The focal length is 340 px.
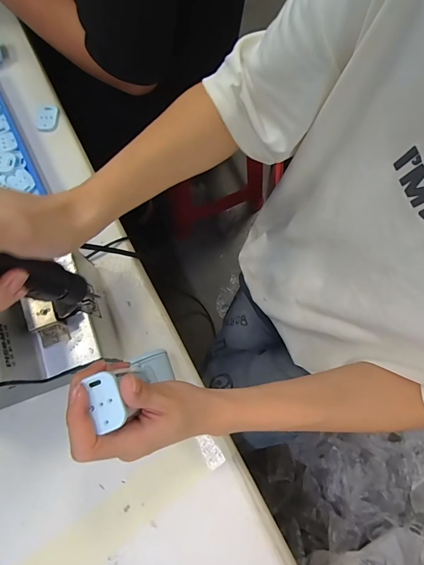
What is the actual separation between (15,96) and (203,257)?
77.4 centimetres

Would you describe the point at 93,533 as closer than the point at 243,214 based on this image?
Yes

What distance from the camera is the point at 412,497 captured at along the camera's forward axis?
3.148 feet

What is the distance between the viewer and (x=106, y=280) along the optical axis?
0.411m

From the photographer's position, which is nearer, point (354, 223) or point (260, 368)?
point (354, 223)

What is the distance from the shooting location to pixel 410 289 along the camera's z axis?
31.2cm

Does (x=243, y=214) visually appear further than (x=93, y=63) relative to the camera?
Yes

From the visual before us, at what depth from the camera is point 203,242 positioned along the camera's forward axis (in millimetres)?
1185

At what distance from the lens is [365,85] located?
9.24 inches

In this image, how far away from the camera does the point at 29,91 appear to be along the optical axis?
46.7 centimetres

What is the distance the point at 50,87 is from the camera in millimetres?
475

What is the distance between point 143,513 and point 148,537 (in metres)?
0.022

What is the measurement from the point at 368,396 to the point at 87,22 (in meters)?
0.588

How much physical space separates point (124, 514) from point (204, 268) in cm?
87.7

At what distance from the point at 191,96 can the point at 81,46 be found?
9.24 inches

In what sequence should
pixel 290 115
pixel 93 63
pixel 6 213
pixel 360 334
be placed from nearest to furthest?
pixel 6 213 < pixel 290 115 < pixel 360 334 < pixel 93 63

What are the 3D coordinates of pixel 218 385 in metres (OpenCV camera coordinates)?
(0.010, 0.150, 0.491)

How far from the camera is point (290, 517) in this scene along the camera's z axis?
947 millimetres

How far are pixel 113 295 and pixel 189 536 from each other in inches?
10.61

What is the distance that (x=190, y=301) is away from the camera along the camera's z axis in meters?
1.086

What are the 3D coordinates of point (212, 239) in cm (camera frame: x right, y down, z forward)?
(0.3, -15.2, 120.2)

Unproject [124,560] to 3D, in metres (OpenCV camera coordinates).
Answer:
(-0.087, 0.276, 0.336)

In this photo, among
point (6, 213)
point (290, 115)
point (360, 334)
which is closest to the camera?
point (6, 213)
